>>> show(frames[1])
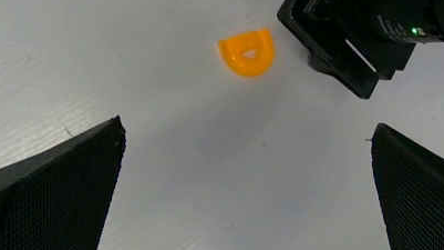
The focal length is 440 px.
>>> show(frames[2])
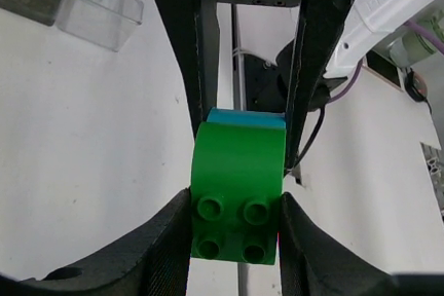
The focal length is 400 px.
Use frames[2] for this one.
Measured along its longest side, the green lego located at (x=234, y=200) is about 59 mm.
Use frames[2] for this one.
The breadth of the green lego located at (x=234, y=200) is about 31 mm.
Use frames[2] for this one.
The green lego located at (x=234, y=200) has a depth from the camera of 137 mm.
